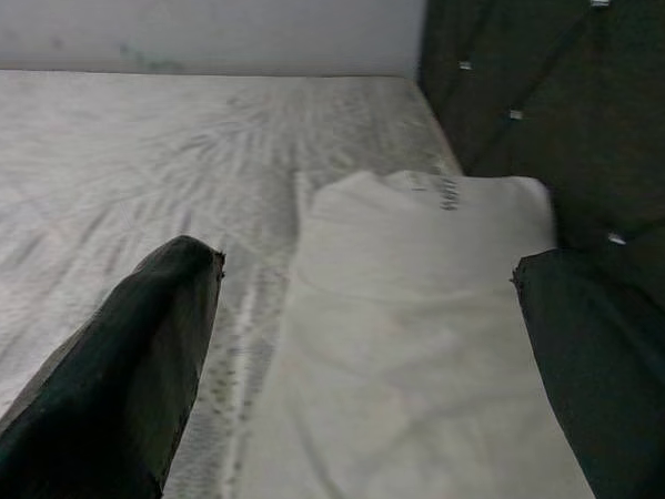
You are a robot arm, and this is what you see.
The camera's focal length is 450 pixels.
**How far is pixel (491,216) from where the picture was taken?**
48.6 centimeters

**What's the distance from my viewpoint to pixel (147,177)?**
83.0 centimeters

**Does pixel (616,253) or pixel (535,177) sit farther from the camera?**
pixel (535,177)

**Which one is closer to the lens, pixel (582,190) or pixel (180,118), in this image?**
pixel (582,190)

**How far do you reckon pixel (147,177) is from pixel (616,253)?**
74.1 centimeters

